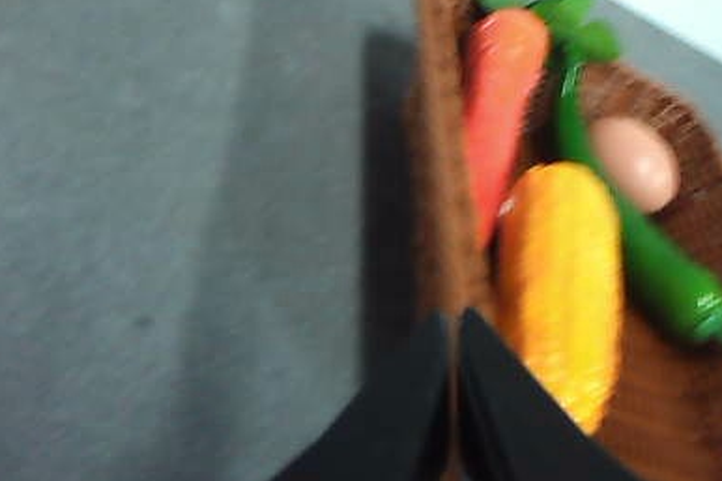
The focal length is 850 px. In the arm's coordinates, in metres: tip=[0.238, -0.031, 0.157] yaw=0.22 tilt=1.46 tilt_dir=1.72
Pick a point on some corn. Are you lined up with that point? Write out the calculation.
Corn: pixel (560, 285)
Spot straight below the gripper: below the image
Offset right in the image: about 0.086 m
Offset up in the image: about 0.145 m
Image right, in the arm's axes = (cos(yaw), sin(yaw)) = (cos(0.22), sin(0.22)) = (0.976, 0.218)
Image up, in the arm's axes = (-sin(yaw), cos(yaw)) = (-0.218, 0.976)
Move = offset right * image right + offset up * image up = 0.086 * (0.976, 0.218) + 0.145 * (-0.218, 0.976) = (0.052, 0.160) m
Target = tip + move = (0.238, -0.031) + (0.052, 0.160) = (0.290, 0.129) m
Length of the move = sqrt(0.052^2 + 0.160^2) = 0.168 m
Lined up (within 0.02 m)? 0.168 >= 0.02, so no
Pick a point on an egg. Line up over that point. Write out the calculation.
Egg: pixel (636, 161)
Spot straight below the gripper: below the image
Offset right in the image: about 0.155 m
Offset up in the image: about 0.293 m
Image right, in the arm's axes = (cos(yaw), sin(yaw)) = (cos(0.22), sin(0.22)) = (0.976, 0.218)
Image up, in the arm's axes = (-sin(yaw), cos(yaw)) = (-0.218, 0.976)
Move = offset right * image right + offset up * image up = 0.155 * (0.976, 0.218) + 0.293 * (-0.218, 0.976) = (0.087, 0.320) m
Target = tip + move = (0.238, -0.031) + (0.087, 0.320) = (0.325, 0.289) m
Length of the move = sqrt(0.087^2 + 0.320^2) = 0.332 m
Lined up already (within 0.02 m)? 0.332 >= 0.02, so no
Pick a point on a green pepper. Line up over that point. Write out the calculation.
Green pepper: pixel (664, 268)
Spot straight below the gripper: below the image
Offset right in the image: about 0.160 m
Offset up in the image: about 0.218 m
Image right, in the arm's axes = (cos(yaw), sin(yaw)) = (cos(0.22), sin(0.22)) = (0.976, 0.218)
Image up, in the arm's axes = (-sin(yaw), cos(yaw)) = (-0.218, 0.976)
Move = offset right * image right + offset up * image up = 0.160 * (0.976, 0.218) + 0.218 * (-0.218, 0.976) = (0.109, 0.248) m
Target = tip + move = (0.238, -0.031) + (0.109, 0.248) = (0.347, 0.217) m
Length of the move = sqrt(0.109^2 + 0.248^2) = 0.271 m
Lined up already (within 0.02 m)? 0.271 >= 0.02, so no
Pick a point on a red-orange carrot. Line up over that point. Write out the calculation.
Red-orange carrot: pixel (500, 109)
Spot straight below the gripper: below the image
Offset right in the image: about 0.064 m
Offset up in the image: about 0.252 m
Image right, in the arm's axes = (cos(yaw), sin(yaw)) = (cos(0.22), sin(0.22)) = (0.976, 0.218)
Image up, in the arm's axes = (-sin(yaw), cos(yaw)) = (-0.218, 0.976)
Move = offset right * image right + offset up * image up = 0.064 * (0.976, 0.218) + 0.252 * (-0.218, 0.976) = (0.008, 0.260) m
Target = tip + move = (0.238, -0.031) + (0.008, 0.260) = (0.246, 0.229) m
Length of the move = sqrt(0.008^2 + 0.260^2) = 0.260 m
Lined up already (within 0.02 m)? 0.260 >= 0.02, so no
